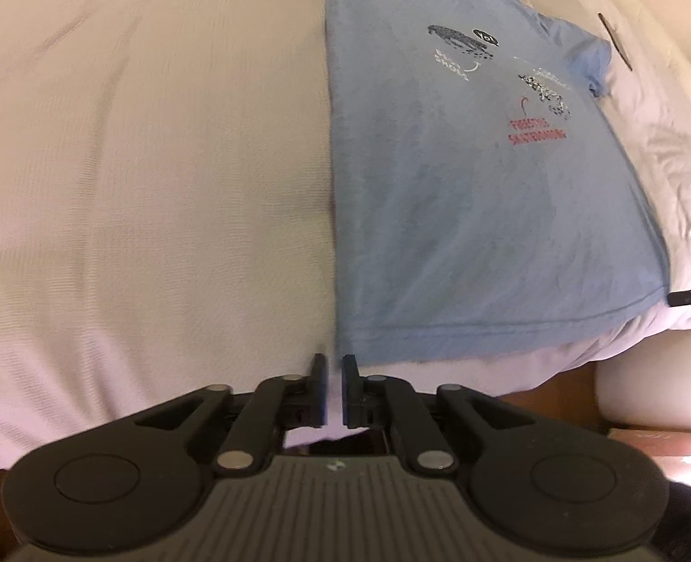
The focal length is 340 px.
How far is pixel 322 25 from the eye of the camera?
22.4 cm

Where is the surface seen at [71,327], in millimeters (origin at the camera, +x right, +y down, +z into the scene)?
(-145, 24, 137)

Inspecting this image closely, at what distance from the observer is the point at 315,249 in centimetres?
18.1

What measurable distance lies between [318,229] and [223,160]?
66 millimetres

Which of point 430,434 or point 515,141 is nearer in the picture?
point 430,434

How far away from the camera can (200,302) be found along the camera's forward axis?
0.159 meters

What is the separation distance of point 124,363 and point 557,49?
684 millimetres

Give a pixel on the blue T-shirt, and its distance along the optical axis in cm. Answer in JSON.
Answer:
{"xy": [480, 207], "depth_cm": 21.5}

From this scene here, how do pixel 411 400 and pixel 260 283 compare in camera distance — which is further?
pixel 260 283

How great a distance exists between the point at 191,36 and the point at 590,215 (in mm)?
379

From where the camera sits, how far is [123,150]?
0.164 m

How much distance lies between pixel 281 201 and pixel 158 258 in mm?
72

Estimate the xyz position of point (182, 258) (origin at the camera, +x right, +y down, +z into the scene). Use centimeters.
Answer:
(-8.3, -1.2, 16.0)

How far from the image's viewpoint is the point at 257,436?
0.229 feet

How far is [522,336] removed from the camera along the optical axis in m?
0.215

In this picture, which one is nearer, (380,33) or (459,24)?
(380,33)

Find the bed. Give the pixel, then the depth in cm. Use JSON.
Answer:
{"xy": [137, 193], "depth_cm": 16.1}

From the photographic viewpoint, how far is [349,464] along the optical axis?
62 millimetres

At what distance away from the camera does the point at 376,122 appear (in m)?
0.204
